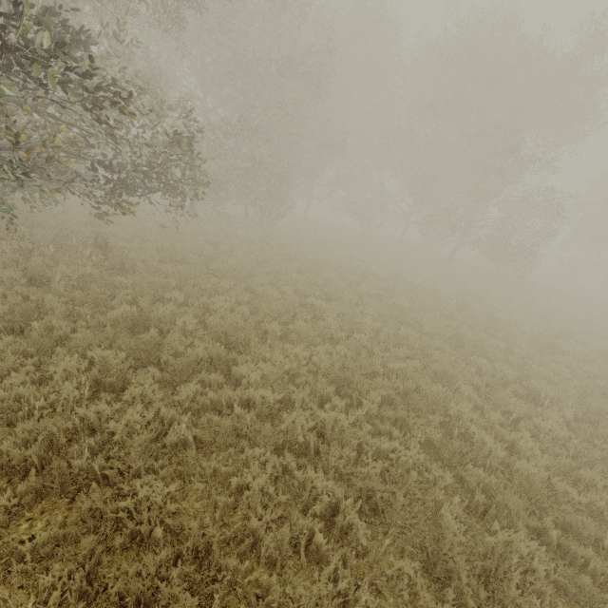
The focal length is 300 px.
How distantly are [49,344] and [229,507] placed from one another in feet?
15.0

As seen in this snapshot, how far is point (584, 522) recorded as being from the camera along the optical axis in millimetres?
4410

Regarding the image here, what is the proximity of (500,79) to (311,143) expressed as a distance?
37.7ft

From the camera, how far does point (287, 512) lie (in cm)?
396

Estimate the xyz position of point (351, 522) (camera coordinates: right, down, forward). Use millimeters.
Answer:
(578, 2693, 3738)

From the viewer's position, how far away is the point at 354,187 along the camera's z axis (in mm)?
27125

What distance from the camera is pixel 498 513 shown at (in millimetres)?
4188

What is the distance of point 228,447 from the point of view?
183 inches

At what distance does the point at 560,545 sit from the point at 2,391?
8085 mm

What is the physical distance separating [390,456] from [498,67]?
880 inches

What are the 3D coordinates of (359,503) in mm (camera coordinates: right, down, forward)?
(706, 2529, 3863)

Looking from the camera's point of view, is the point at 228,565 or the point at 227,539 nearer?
the point at 228,565

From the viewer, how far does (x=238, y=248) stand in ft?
47.6

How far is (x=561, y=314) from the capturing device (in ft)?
51.1

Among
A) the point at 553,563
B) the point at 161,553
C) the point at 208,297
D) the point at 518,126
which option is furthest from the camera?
the point at 518,126

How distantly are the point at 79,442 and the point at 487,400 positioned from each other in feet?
25.3

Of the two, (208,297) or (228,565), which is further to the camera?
(208,297)

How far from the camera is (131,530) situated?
3314 millimetres

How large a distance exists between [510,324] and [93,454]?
14.7m

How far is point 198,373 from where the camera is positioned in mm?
5895

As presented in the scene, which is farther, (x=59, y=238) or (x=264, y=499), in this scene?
(x=59, y=238)

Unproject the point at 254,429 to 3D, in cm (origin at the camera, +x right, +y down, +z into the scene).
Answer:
(-82, 207, 500)

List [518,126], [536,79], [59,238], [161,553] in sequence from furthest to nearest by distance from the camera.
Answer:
[518,126], [536,79], [59,238], [161,553]
